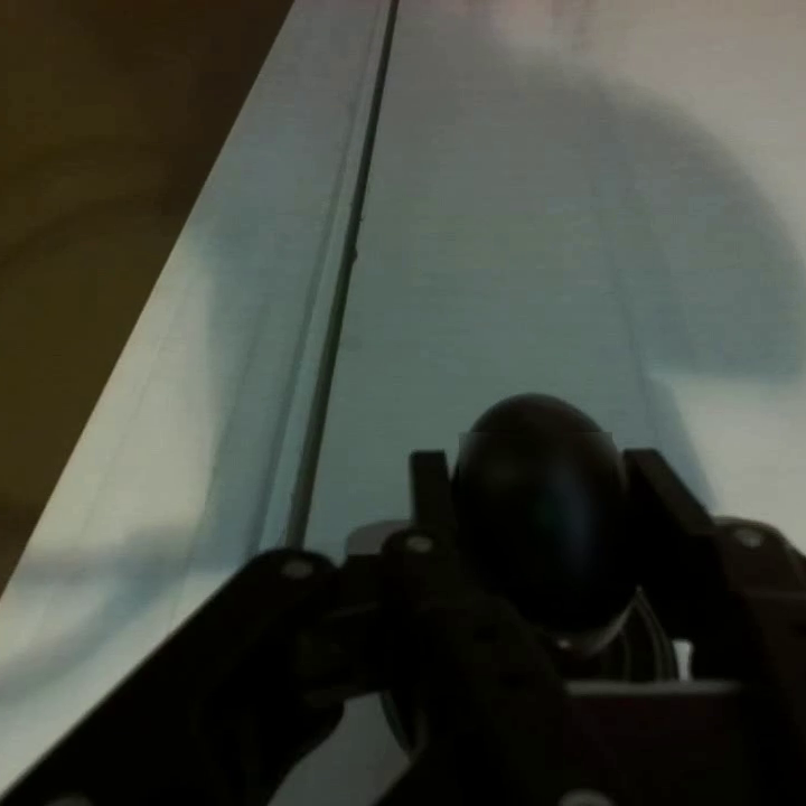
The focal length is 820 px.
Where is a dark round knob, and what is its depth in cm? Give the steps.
Pixel: (535, 477)
Edge pixels: (523, 395), (557, 633)
Span in pixels = √((557 - 523)² + (633 - 395)²) = 240 px
True span ≈ 4.5 cm
Depth = focal length × true span / span in pixels = 820 × 4.5 / 240 = 15.4 cm
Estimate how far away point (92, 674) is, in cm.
19.1
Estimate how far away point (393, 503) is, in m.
0.224
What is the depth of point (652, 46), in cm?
45.7
